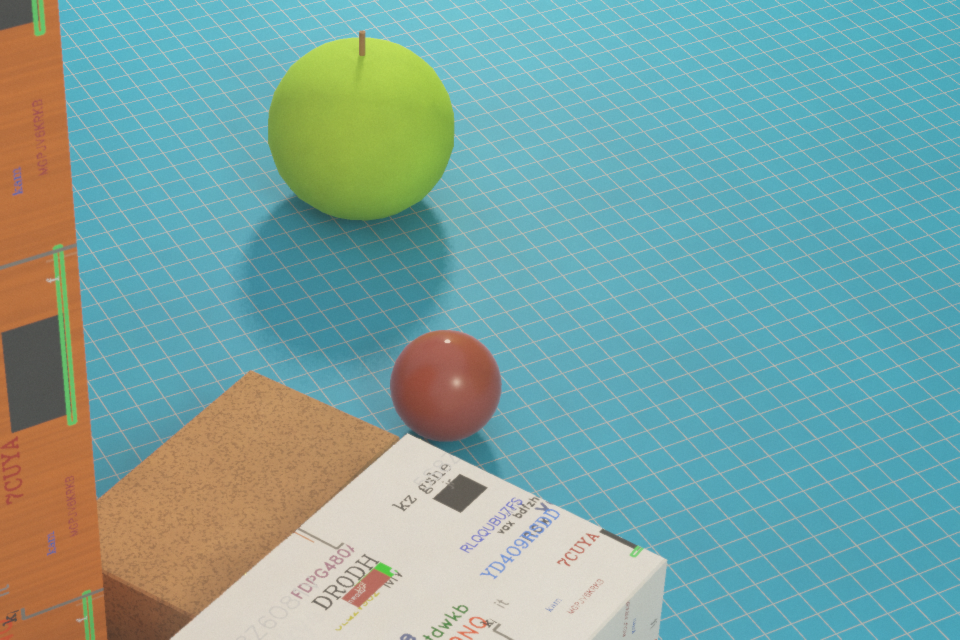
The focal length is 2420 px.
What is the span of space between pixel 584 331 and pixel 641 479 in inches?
3.41

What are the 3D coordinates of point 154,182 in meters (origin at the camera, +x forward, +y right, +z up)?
(0.989, -0.133, 0.056)

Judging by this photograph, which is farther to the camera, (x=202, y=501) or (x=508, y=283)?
(x=508, y=283)

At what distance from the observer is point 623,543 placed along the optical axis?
0.74 meters

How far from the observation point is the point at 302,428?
0.82 metres

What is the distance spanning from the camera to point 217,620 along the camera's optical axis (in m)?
0.70

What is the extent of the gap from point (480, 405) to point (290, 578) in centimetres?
14.5

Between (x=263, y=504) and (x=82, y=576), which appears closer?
(x=82, y=576)

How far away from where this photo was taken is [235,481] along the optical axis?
79.4 centimetres

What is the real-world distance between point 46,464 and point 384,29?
0.46m

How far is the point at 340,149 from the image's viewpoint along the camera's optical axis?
3.049 ft

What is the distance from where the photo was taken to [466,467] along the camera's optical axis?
0.76 m

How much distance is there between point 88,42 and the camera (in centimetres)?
107.5

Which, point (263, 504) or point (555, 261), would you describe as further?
point (555, 261)

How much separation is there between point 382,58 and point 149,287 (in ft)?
0.42

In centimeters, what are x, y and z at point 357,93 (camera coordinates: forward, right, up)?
(93.0, -4.7, 8.7)

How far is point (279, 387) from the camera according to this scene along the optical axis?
83.4cm

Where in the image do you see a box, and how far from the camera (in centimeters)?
(222, 501), 78.6 centimeters
